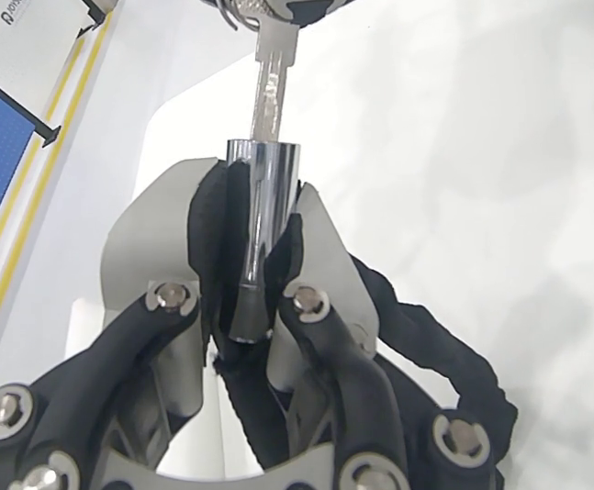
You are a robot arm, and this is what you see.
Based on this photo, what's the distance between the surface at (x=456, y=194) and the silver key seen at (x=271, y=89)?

12.2 in

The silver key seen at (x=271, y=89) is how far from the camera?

4.3 in

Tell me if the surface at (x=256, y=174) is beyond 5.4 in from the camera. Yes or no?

No

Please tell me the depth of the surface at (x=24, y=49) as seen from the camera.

101.5 in

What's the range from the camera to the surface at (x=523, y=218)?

13.9 in

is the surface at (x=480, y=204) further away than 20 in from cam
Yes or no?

No

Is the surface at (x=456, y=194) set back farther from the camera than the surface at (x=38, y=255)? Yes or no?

No

